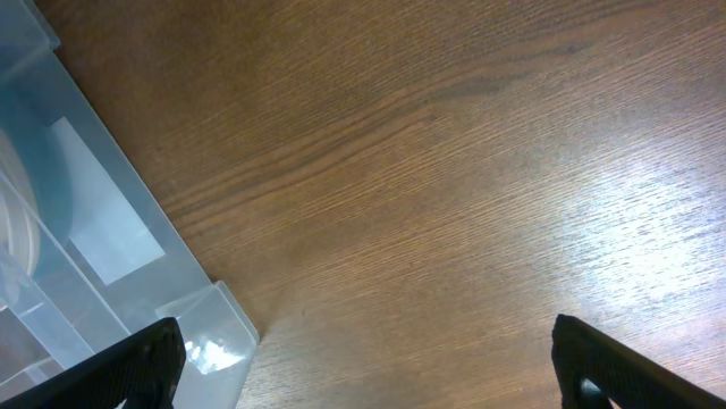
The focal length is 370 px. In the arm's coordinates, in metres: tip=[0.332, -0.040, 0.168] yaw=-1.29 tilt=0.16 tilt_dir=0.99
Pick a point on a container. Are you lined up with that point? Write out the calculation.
Container: at (102, 273)
Where the gripper would land: (386, 176)
Offset right in the picture ≈ -0.241 m
Offset up in the picture ≈ -0.092 m
Picture right, in the arm's axes = (cos(yaw), sin(yaw)) = (cos(-1.29), sin(-1.29)) = (0.277, -0.961)
Picture up, in the arm's axes = (-sin(yaw), cos(yaw)) = (0.961, 0.277)
Move = offset right × picture right + offset up × picture up = -0.241 × (0.277, -0.961) + (-0.092) × (0.961, 0.277) = (-0.155, 0.206) m
New position = tip + move = (0.332, -0.040) + (-0.155, 0.206) = (0.177, 0.166) m
Distance to move = √((-0.155)² + 0.206²) = 0.258 m
Lined up (within 0.02 m)? 0.258 ≥ 0.02, so no
